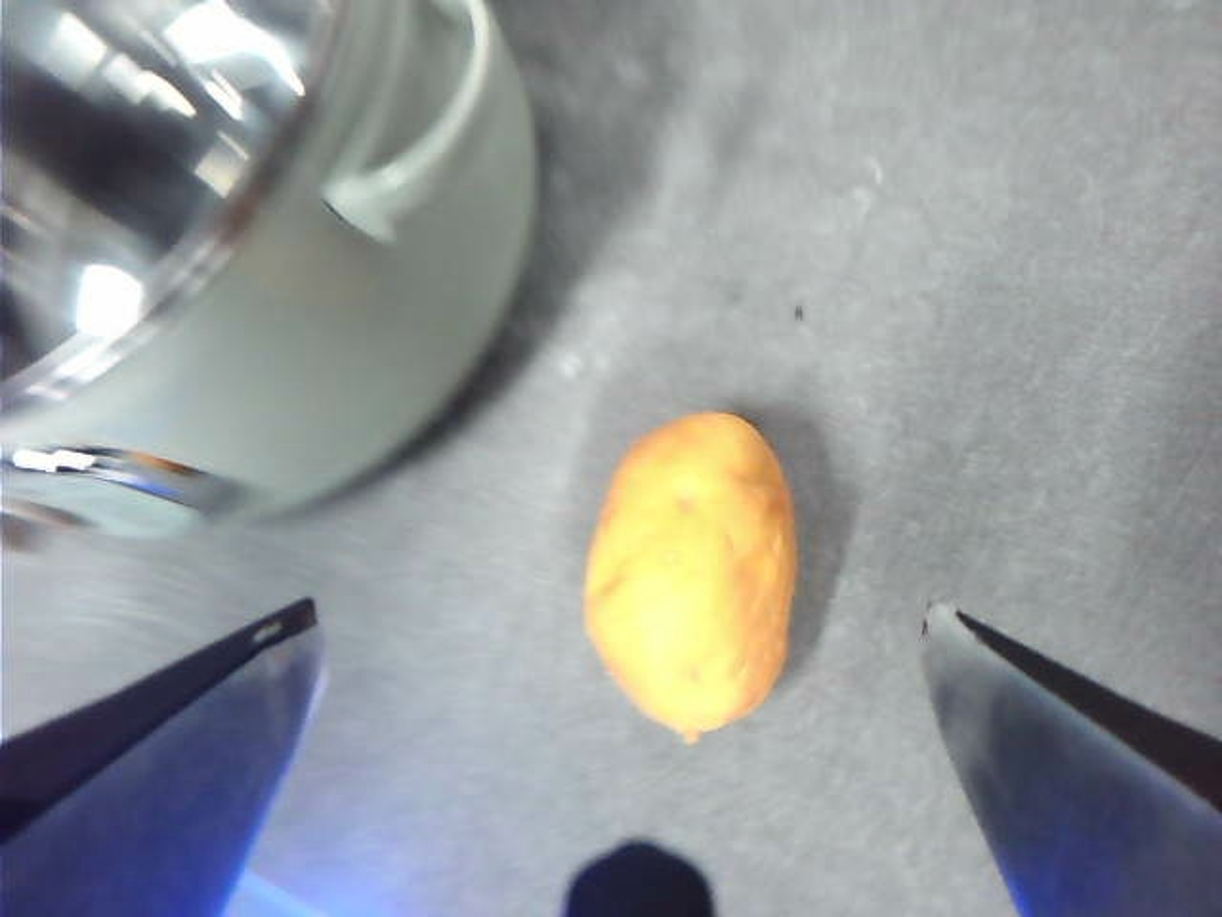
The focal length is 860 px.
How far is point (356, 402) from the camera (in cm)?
27.6
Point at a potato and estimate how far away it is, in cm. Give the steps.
Pixel: (692, 570)
Opposite edges: (672, 730), (711, 412)
Size in pixels = √((711 - 672)² + (730 - 412)²) = 320 px
True size ≈ 9.4 cm
Distance from the camera = focal length · true size / size in pixels = 860 · 9.4 / 320 = 25.3 cm
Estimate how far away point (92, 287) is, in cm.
34.4
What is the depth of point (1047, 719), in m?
0.098
